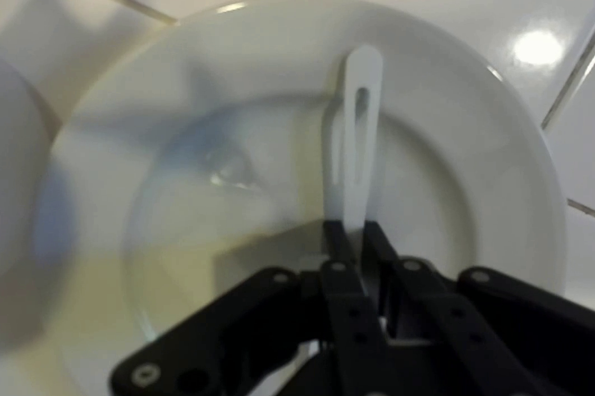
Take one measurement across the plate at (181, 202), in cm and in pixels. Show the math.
Actual size ≈ 19.5 cm
Opposite edges: (35, 235), (528, 115)
Size in pixels = √((528 − 35)² + (235 − 115)²) = 507 px
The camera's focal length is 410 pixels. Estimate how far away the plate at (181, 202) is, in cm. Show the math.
Depth = focal length × actual size / size in pixels = 410 × 19.5 / 507 = 15.8 cm
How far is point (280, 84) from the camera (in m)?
0.155
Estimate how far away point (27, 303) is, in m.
0.194
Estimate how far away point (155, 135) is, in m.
0.159
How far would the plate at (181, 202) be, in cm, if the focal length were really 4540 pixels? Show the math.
Depth = focal length × actual size / size in pixels = 4540 × 19.5 / 507 = 174.6 cm
